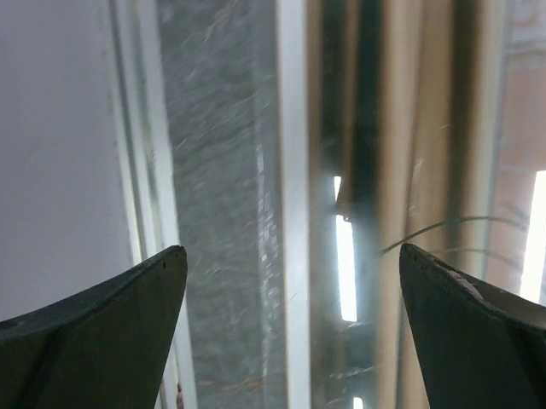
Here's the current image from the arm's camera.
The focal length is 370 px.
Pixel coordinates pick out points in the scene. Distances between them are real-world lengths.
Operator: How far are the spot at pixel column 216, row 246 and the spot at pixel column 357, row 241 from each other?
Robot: 4.2 in.
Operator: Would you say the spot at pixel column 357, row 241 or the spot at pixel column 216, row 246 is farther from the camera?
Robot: The spot at pixel column 216, row 246.
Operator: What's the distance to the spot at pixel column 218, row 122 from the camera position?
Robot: 10.2 in.
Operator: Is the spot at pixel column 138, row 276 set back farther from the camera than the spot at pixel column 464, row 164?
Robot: No.
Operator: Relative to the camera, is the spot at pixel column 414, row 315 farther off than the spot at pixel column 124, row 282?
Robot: Yes.
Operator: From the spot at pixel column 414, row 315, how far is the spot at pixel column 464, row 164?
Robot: 5.0 in.
